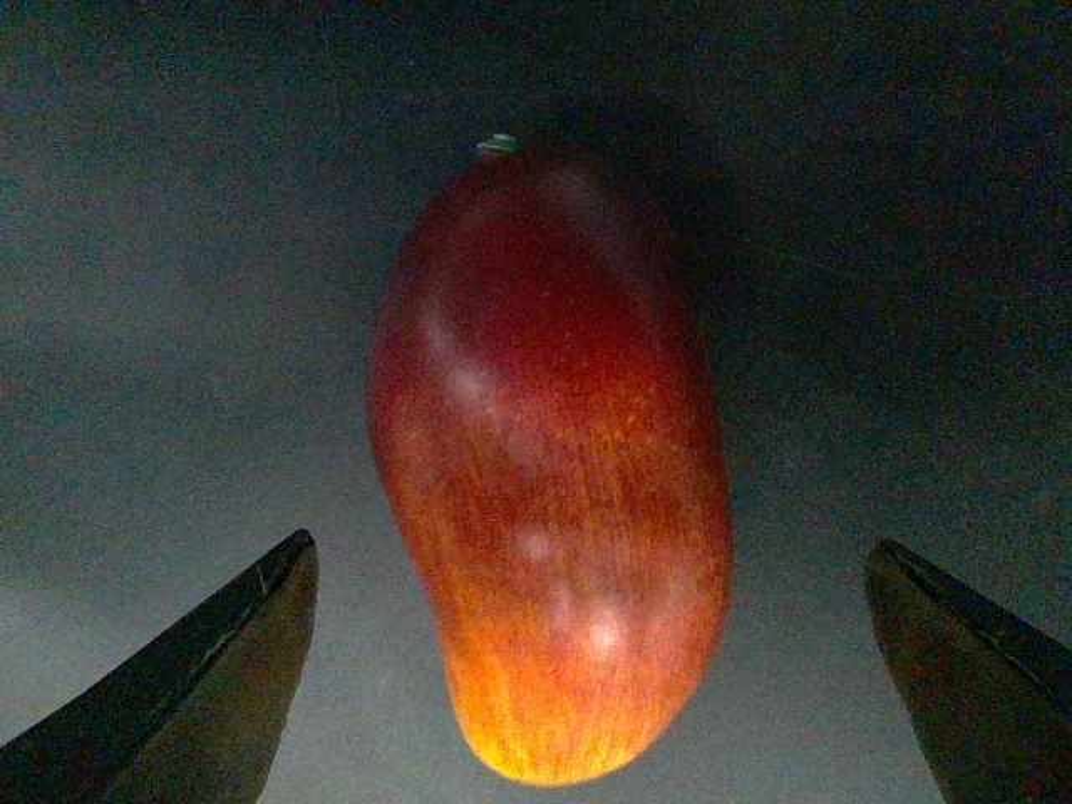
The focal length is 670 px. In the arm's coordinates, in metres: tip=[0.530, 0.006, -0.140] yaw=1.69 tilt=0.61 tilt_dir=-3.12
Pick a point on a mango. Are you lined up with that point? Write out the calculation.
Mango: at (545, 471)
Going straight down, the gripper lands at: (588, 559)
Gap right in the image ≈ -0.008 m
Gap up in the image ≈ 0.013 m
Image right, in the arm's axes = (cos(yaw), sin(yaw)) = (cos(1.69), sin(1.69)) = (-0.119, 0.993)
Image up, in the arm's axes = (-sin(yaw), cos(yaw)) = (-0.993, -0.119)
Move = gap right × image right + gap up × image up = -0.008 × (-0.119, 0.993) + 0.013 × (-0.993, -0.119) = (-0.012, -0.009) m
Goal = tip + move = (0.530, 0.006) + (-0.012, -0.009) = (0.518, -0.003) m
Distance to move = √((-0.012)² + (-0.009)²) = 0.015 m
Lined up (within 0.02 m)? 0.015 < 0.02, so yes
